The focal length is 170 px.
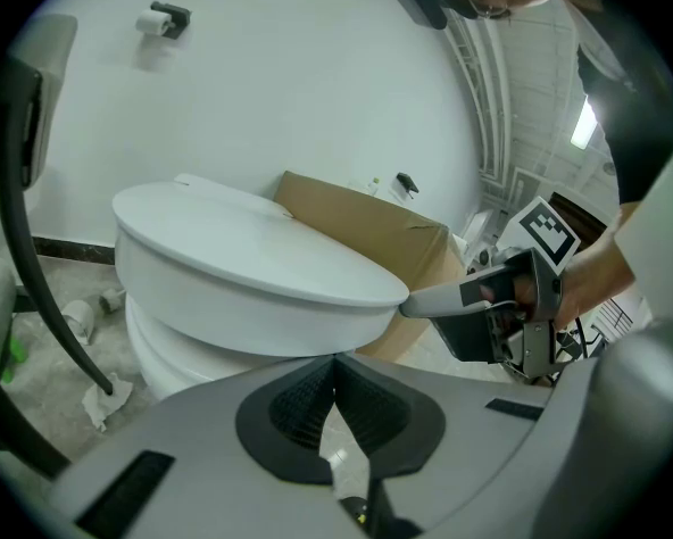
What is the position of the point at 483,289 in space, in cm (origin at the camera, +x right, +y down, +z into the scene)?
(12.6, 1.7, 12.2)

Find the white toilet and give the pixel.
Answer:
(198, 341)

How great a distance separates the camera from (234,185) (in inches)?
26.58

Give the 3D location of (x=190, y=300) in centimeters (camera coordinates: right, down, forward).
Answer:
(-7.4, 1.6, 7.0)

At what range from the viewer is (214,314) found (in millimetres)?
75

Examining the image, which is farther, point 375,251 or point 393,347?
point 393,347

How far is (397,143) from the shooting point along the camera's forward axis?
1.083 metres

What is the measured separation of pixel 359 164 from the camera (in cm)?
101.2

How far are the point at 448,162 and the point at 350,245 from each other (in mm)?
2100

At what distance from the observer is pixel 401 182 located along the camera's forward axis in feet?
4.319

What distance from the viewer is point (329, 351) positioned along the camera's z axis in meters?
0.102

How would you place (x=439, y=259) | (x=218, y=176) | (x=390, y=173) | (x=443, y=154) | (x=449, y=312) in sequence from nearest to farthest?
(x=449, y=312), (x=439, y=259), (x=218, y=176), (x=390, y=173), (x=443, y=154)

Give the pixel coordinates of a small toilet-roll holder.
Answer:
(157, 21)

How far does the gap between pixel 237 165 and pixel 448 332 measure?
90.9cm

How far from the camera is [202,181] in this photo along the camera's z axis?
1.395 ft

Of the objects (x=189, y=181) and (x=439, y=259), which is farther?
(x=189, y=181)

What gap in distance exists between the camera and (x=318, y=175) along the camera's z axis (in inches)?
35.45

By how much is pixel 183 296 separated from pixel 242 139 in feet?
2.768

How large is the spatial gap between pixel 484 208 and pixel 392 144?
3612mm
